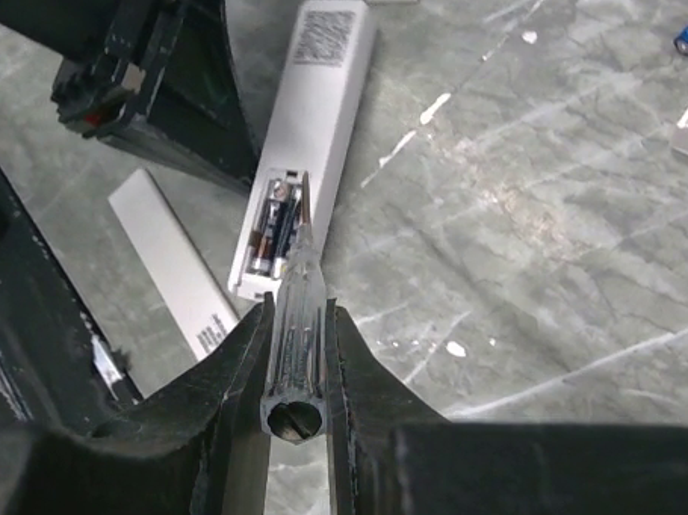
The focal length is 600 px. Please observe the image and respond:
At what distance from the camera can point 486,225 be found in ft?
0.84

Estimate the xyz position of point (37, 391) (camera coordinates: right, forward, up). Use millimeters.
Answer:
(-171, 324, -75)

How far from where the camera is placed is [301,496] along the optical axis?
263mm

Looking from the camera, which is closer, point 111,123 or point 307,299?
point 307,299

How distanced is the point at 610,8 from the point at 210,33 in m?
0.17

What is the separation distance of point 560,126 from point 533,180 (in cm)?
2.6

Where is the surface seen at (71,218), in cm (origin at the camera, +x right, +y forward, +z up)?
(-16.1, 34.4, 2.3)

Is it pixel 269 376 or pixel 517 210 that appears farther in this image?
pixel 517 210

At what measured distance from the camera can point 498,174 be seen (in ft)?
0.85

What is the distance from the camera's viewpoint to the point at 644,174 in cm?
23.8

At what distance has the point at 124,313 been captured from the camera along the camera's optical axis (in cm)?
31.6

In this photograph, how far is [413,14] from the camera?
0.29 m

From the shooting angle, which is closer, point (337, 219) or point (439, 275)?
point (439, 275)

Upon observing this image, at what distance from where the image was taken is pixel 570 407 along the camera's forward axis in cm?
23.2

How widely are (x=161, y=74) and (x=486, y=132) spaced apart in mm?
140

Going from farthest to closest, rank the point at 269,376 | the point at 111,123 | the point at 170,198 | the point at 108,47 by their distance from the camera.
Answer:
the point at 170,198 → the point at 111,123 → the point at 108,47 → the point at 269,376

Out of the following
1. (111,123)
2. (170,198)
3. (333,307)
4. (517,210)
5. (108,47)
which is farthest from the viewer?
(170,198)

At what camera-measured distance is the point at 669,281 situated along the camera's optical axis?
22.9cm

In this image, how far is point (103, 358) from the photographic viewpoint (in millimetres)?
314

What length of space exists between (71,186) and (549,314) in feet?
0.91

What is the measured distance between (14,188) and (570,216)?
327 mm

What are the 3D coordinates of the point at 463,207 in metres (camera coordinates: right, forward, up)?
(0.052, 0.262, 0.022)

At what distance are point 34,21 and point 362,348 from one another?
18.9 cm
